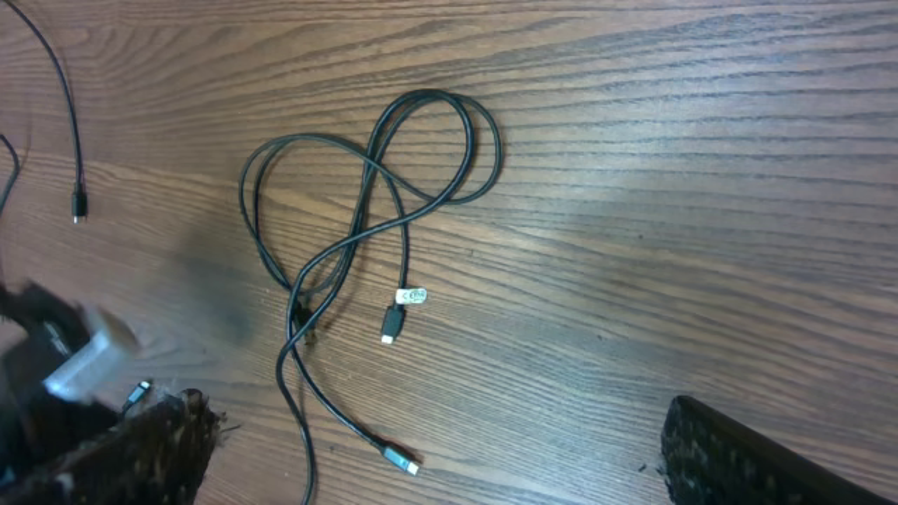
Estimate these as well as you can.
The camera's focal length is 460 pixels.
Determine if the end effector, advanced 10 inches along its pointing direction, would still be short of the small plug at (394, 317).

No.

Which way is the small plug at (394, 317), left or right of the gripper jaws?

I'm going with left.

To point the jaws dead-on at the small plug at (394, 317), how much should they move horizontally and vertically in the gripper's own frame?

Move 1.4 inches to the left and 4.0 inches down.

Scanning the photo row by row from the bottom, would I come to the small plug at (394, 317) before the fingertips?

No.

